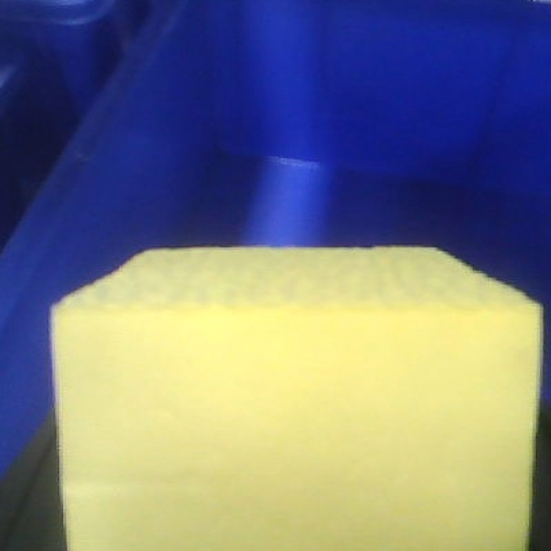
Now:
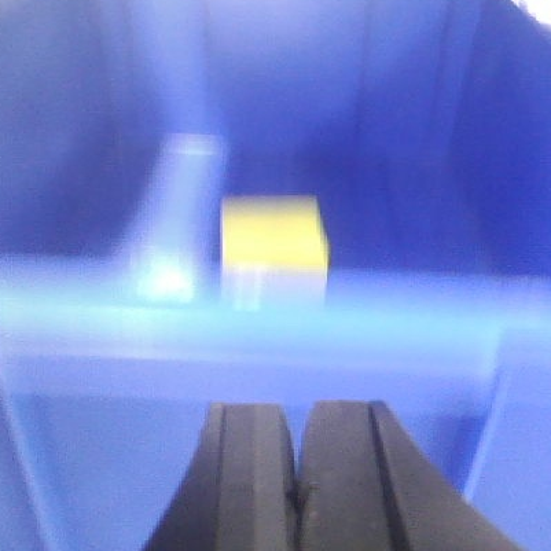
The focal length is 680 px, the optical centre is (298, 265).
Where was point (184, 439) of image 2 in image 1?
out of view
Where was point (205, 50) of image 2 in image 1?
[319, 76]
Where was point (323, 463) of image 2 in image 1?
out of view
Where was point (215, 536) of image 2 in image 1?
on the gripper
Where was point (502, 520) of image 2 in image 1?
out of view
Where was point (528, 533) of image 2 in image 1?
out of view
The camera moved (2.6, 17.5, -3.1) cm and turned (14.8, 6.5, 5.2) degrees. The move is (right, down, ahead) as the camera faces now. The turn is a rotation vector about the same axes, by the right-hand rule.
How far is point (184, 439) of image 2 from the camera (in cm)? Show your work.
Same point in image 1: out of view, so can't triangulate
Depth by eye: about 21.4 cm
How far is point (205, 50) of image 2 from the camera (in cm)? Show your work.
Same point in image 1: (319, 76)
Lens distortion: small
Without the rotation = (319, 76) rotated by (-14.8, -6.5, -5.2) degrees = (233, 258)
Shift in y = 258 - 50 = 208 px
Pixels from centre = 258 - 265 = -7 px
Depth = (focal length * move down - pixels from centre * move ahead) / shift = (680 * 17.5 - (-7) * (-3.1)) / 208 = (11900 - 21.7) / 208 = 11878.3 / 208 = 57.1 cm
